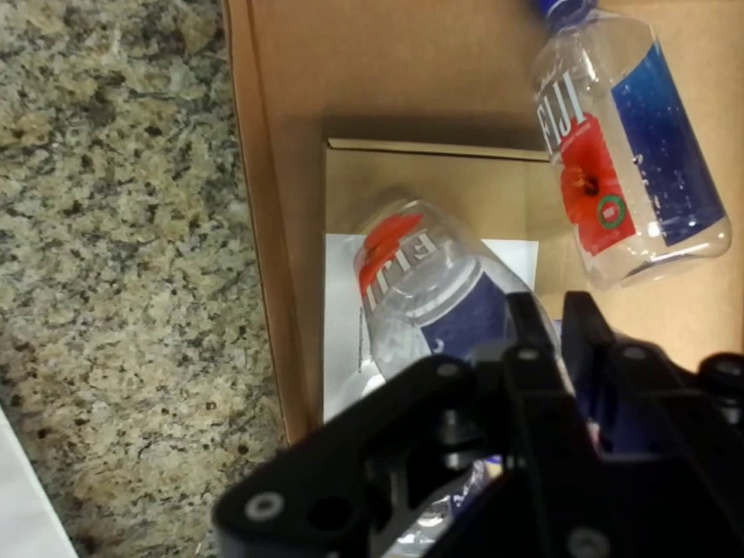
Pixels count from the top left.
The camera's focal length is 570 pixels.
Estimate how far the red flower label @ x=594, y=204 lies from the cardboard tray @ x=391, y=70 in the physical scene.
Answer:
14.7cm
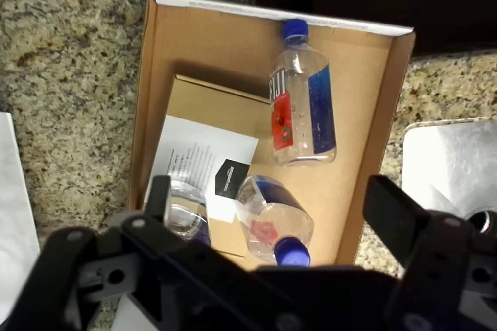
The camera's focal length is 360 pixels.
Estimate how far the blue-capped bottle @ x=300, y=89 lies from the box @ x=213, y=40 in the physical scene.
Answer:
13.8cm
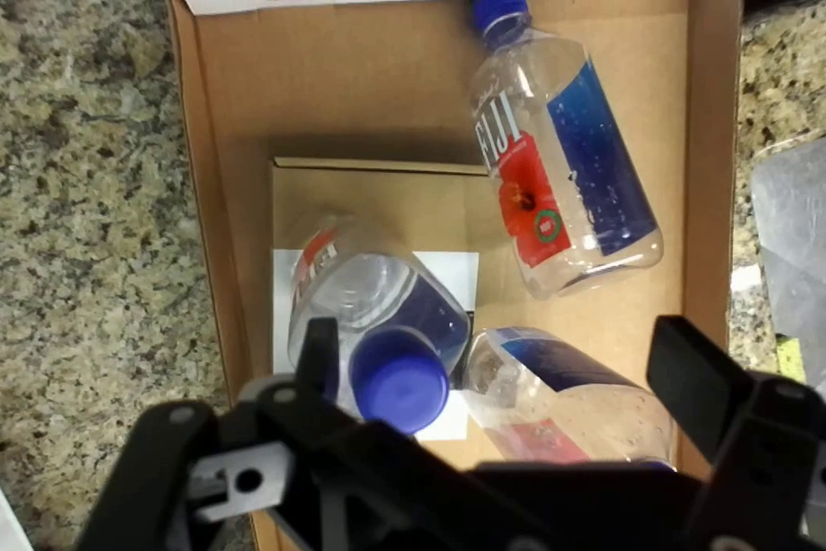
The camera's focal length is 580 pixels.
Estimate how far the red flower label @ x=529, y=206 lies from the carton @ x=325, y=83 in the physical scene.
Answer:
14.8cm
